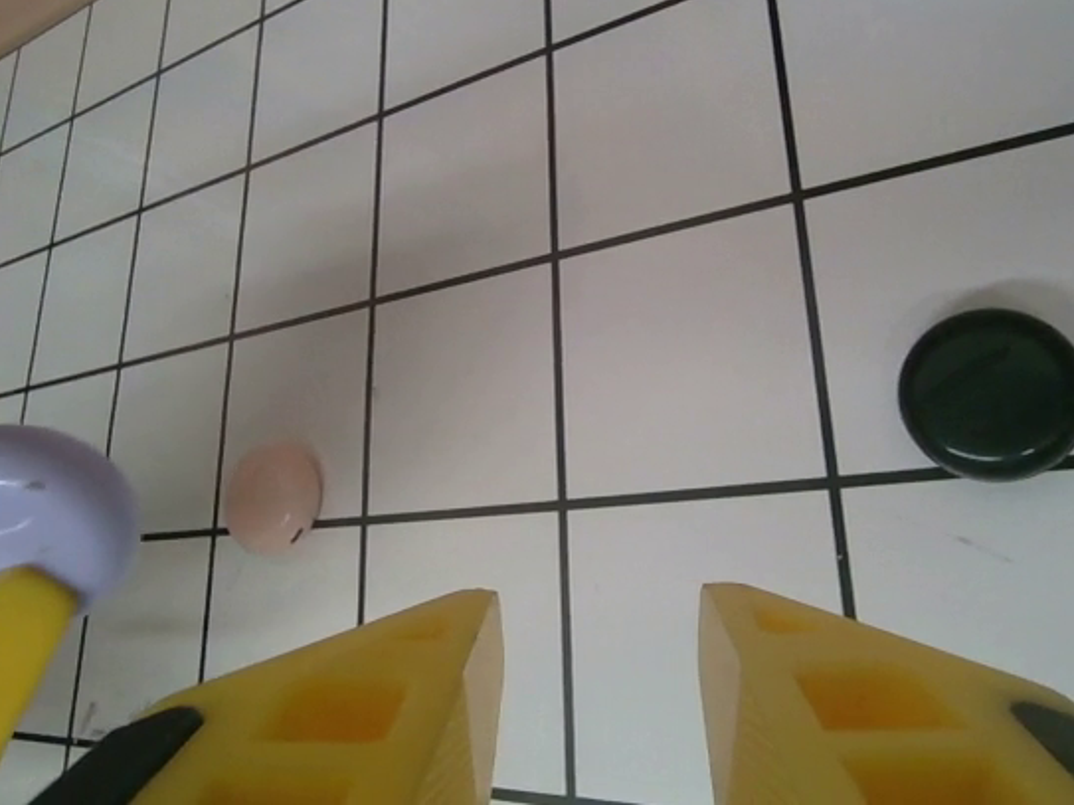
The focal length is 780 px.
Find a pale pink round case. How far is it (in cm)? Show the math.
Location: (273, 497)
Edge pixels: (274, 442), (274, 554)
Apparent size = 554 - 442 = 112 px
Actual size ~ 5.0 cm
Distance = focal length * actual size / apparent size = 780 * 5.0 / 112 = 34.8 cm
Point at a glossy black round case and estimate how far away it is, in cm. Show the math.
Location: (993, 392)
Edge pixels: (994, 309), (994, 479)
Apparent size = 479 - 309 = 170 px
Actual size ~ 4.8 cm
Distance = focal length * actual size / apparent size = 780 * 4.8 / 170 = 22.0 cm
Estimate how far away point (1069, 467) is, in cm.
21.7
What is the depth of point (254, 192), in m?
0.432
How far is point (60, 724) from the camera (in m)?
0.407
